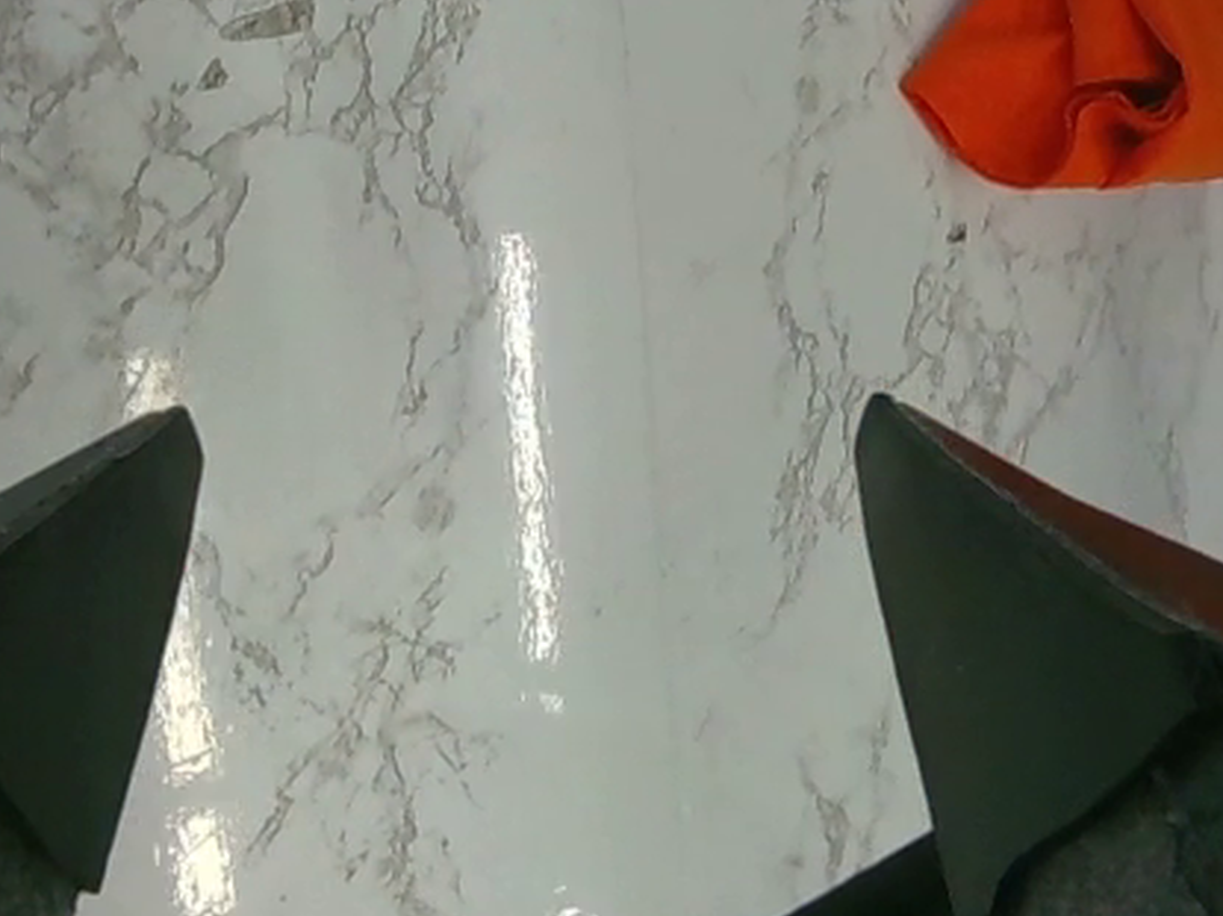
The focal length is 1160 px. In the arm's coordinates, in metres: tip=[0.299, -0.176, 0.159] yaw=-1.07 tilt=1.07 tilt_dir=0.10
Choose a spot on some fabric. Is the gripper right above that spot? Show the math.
Fabric: pixel (1162, 39)
Spot straight below the gripper: (166, 407)
Gap right in the image ≈ 0.334 m
Gap up in the image ≈ 0.124 m
Image right, in the arm's axes = (cos(yaw), sin(yaw)) = (cos(-1.07), sin(-1.07)) = (0.480, -0.877)
Image up, in the arm's axes = (-sin(yaw), cos(yaw)) = (0.877, 0.480)
Move = gap right × image right + gap up × image up = 0.334 × (0.480, -0.877) + 0.124 × (0.877, 0.480) = (0.269, -0.233) m
Goal = tip + move = (0.299, -0.176) + (0.269, -0.233) = (0.568, -0.409) m
Distance to move = √(0.269² + (-0.233)²) = 0.356 m
Lined up (within 0.02 m)? 0.356 ≥ 0.02, so no
